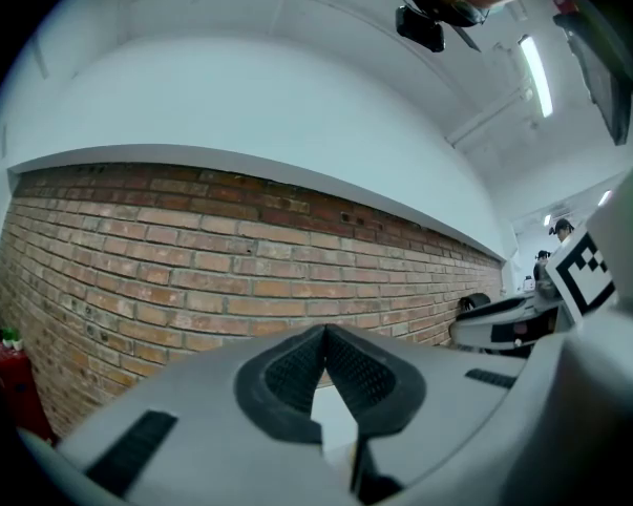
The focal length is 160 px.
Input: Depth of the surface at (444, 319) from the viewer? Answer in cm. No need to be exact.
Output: 73cm
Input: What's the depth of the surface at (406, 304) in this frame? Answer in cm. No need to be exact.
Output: 63cm
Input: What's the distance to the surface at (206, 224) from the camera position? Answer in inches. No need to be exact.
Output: 17in
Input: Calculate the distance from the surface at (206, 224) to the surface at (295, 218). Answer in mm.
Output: 283mm
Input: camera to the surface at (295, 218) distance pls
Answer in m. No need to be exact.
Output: 0.53m
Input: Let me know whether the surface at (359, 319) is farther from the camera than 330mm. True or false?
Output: true
